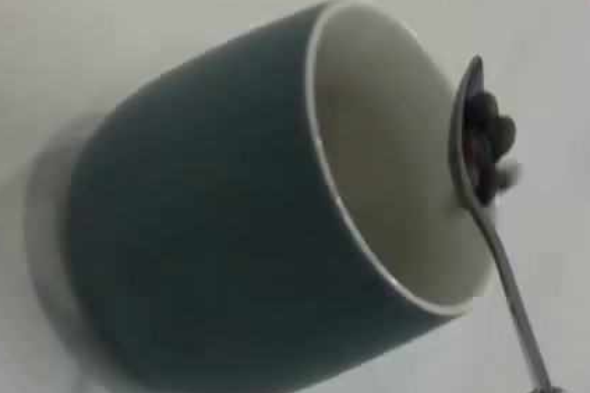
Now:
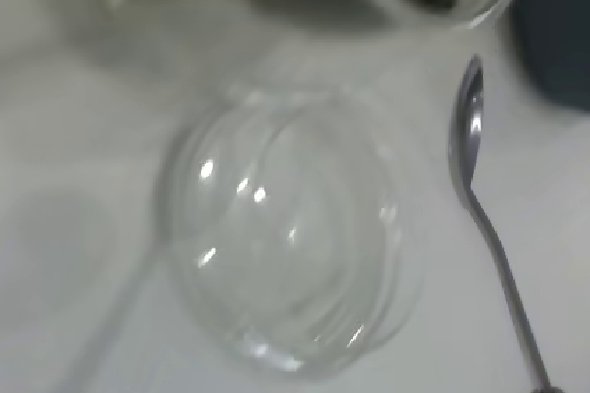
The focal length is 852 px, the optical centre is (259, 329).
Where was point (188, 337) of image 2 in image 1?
out of view
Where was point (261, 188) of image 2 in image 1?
out of view
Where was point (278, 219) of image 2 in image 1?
out of view
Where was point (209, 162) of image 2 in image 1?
out of view
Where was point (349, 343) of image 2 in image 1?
out of view
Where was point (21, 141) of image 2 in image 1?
out of view
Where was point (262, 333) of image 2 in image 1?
out of view
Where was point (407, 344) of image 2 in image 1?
out of view
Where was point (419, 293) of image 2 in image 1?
out of view
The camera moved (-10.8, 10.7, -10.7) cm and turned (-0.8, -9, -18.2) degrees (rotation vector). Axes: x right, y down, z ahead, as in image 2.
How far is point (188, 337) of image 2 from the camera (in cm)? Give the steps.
Match in image 1: out of view, so can't triangulate
Estimated depth ≈ 24.0 cm
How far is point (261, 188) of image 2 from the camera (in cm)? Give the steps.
Match in image 1: out of view, so can't triangulate
Estimated depth ≈ 25.8 cm
